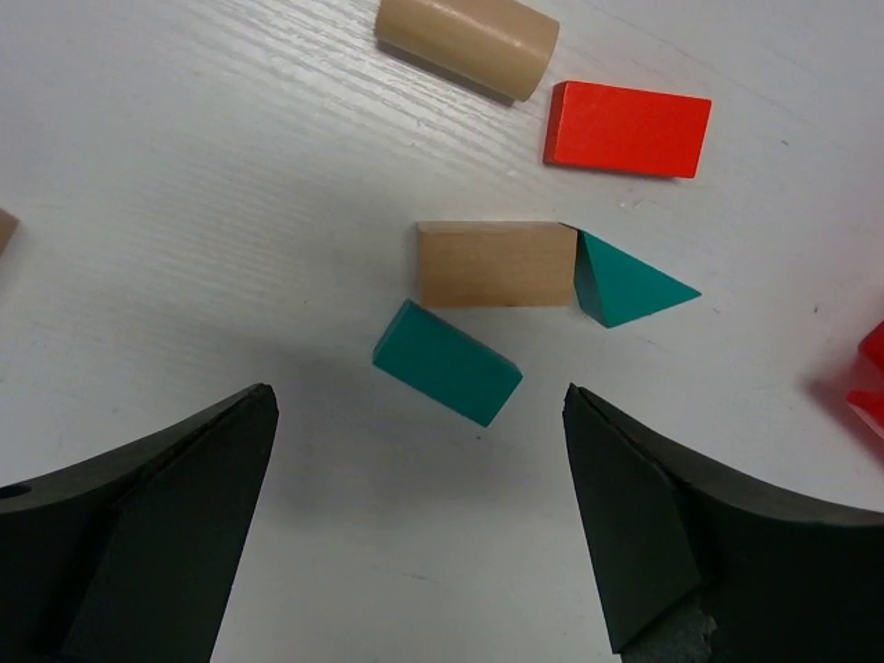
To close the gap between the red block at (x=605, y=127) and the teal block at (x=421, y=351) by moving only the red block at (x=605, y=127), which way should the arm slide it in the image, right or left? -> left
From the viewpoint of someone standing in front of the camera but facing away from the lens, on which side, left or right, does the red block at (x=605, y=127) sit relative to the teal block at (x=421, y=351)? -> right
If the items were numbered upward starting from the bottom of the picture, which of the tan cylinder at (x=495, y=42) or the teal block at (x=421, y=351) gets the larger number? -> the tan cylinder
